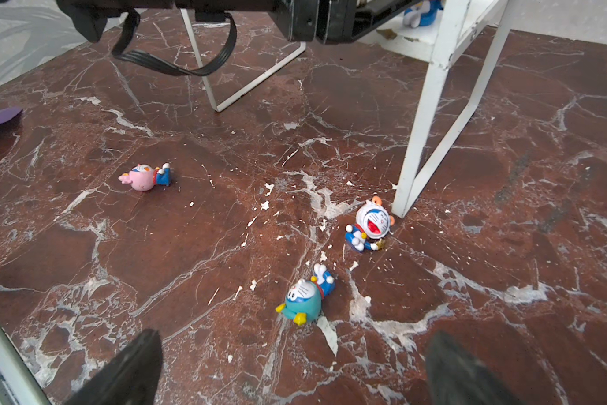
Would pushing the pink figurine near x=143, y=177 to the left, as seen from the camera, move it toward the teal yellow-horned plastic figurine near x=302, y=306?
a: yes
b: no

b

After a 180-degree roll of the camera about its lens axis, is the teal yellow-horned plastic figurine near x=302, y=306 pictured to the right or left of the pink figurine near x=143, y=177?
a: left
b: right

a

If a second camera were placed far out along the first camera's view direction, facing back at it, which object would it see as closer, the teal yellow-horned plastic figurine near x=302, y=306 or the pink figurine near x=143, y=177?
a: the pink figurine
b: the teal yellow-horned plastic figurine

a

